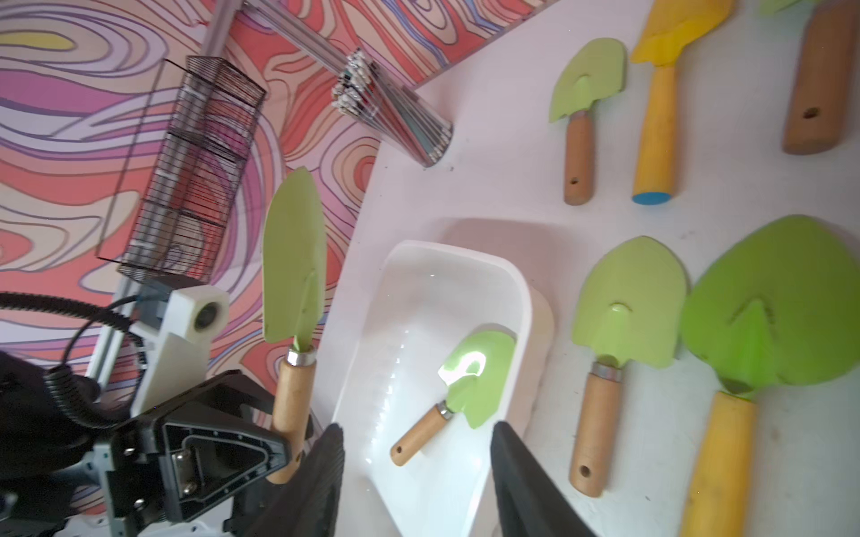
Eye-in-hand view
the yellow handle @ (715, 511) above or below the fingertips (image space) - below
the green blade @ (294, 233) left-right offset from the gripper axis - left by 76 mm
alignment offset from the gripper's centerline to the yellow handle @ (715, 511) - right by 163 mm, down by 96 mm
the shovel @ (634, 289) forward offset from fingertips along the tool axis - 143 mm
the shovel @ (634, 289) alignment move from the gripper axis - right by 170 mm, down by 32 mm
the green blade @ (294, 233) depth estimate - 185 mm
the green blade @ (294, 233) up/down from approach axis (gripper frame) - up by 23 mm
